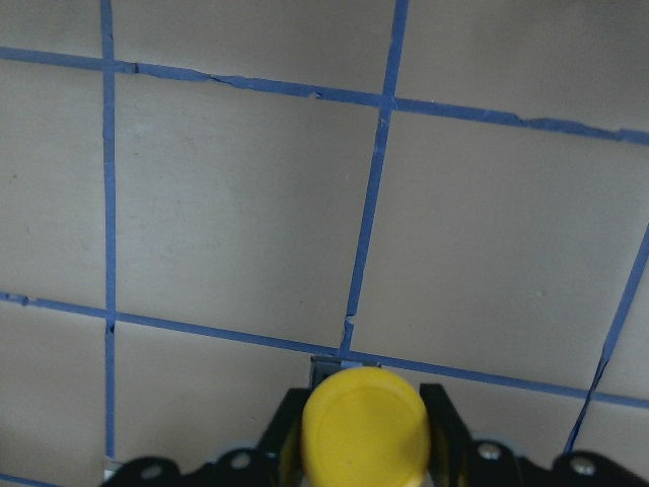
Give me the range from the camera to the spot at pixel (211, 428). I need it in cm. 51.3
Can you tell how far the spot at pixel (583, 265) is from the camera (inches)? 16.3
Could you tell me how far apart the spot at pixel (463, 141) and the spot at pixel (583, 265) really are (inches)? 6.1
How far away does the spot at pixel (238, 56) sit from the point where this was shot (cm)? 38.8
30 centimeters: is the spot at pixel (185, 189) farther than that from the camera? Yep
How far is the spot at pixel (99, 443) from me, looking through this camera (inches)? 21.1
